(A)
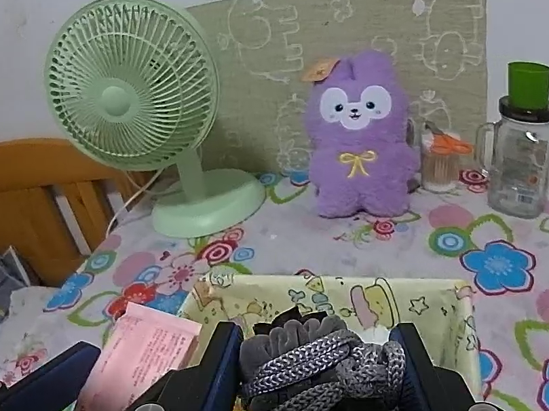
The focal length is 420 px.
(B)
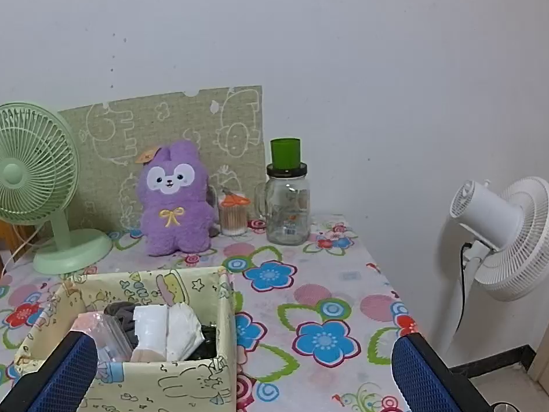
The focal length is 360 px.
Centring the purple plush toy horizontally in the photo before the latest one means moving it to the left.
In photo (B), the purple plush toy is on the left.
